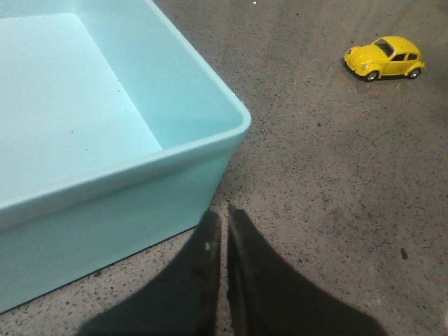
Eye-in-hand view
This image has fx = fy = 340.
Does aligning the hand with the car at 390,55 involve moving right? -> yep
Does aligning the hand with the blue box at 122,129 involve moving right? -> nope
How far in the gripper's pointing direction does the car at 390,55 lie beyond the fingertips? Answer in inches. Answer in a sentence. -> The gripper's remaining advance to be level with the car at 390,55 is 12.9 inches.
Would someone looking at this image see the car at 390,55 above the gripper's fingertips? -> Yep.
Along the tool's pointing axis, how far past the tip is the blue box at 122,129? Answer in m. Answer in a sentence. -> The fingertips would draw level with the blue box at 122,129 after a forward move of 0.177 metres.
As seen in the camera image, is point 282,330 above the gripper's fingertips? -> Nope.
